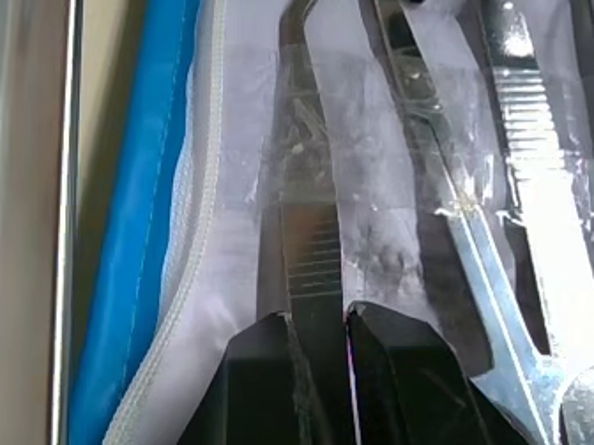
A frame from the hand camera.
At what distance from the camera does the bent-tipped tweezers at 310,191 appear (inches)? Format: JSON
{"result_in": 4.5}

The scissors at 501,322 is how far from the camera (inches)? Format: JSON
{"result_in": 4.2}

closest to cam between the surface at 94,62 and the surface at 312,156? Format: JSON
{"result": "surface at 312,156"}

Guess how far the surface at 382,221 is from the lens. Measure in inches. Format: JSON
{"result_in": 4.4}

Distance of the surface at 485,92 from the lens (inches)? Format: JSON
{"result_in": 5.1}

Pick the farther one: the surface at 230,0 or the surface at 281,403. Format: JSON
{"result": "surface at 230,0"}

Find the distance between the surface at 218,246 and the camera. Measure in inches. Format: JSON
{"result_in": 4.2}

